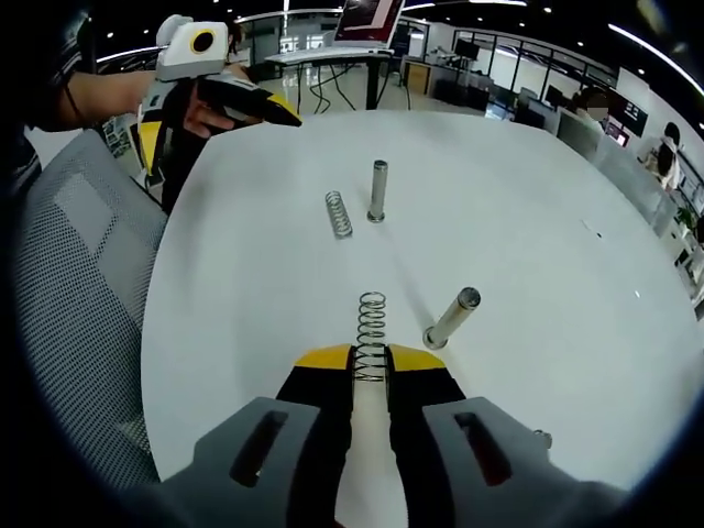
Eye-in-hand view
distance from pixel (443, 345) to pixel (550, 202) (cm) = 34.2
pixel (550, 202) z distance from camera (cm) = 29.6
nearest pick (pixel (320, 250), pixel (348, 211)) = pixel (320, 250)
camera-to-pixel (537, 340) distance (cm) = 13.9
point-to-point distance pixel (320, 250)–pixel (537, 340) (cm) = 19.8
